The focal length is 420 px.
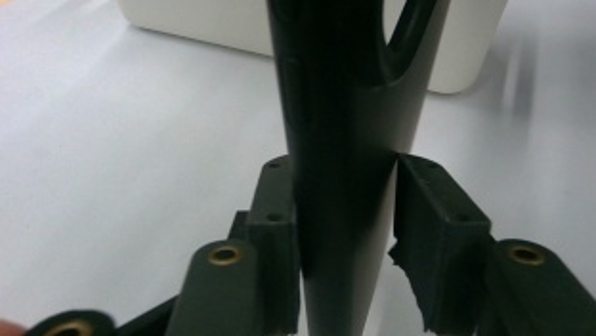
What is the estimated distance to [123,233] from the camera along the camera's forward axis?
206mm

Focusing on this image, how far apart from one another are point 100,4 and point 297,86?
1.210ft

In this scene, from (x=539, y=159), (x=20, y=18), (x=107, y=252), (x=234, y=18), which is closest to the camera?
(x=107, y=252)

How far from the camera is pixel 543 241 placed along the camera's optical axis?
0.192 metres

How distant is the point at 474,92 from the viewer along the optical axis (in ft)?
0.867

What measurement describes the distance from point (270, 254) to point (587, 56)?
0.314 metres

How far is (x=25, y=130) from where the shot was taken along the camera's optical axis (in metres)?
0.258

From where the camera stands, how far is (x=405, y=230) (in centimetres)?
9.3

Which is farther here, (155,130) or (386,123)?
(155,130)

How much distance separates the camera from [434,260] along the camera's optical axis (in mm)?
76

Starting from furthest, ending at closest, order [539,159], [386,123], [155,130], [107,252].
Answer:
[155,130]
[539,159]
[107,252]
[386,123]

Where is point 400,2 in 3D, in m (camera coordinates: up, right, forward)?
(0.089, 0.055, 0.219)

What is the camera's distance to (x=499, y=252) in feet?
0.223

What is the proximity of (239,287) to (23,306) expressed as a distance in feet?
0.555

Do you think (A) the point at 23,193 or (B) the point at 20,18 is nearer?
(A) the point at 23,193

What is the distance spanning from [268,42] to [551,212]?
19.7cm

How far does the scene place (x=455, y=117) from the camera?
25.0cm

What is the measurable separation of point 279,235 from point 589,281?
17.3 cm

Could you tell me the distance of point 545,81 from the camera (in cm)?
27.0

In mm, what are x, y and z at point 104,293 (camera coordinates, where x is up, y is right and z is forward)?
(-55, -85, 186)

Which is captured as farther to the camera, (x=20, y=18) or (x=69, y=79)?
(x=20, y=18)

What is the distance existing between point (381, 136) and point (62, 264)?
0.179 m

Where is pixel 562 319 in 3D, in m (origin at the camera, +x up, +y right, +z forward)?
(-0.020, 0.035, 0.053)
